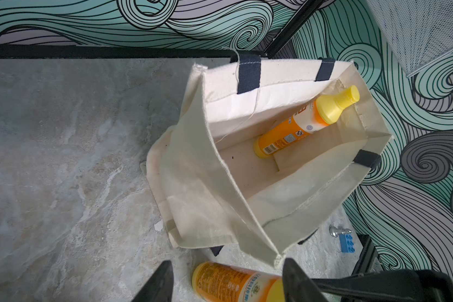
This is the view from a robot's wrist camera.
(1) Compute the distance along the gripper's forward axis from the finger tips to the bottle at column 319, row 114. [cm]
Solution: 26.9
(2) How far to the left or right of where the gripper is pointing is the bottle at column 319, row 114 in cm?
Solution: 16.6 to the right
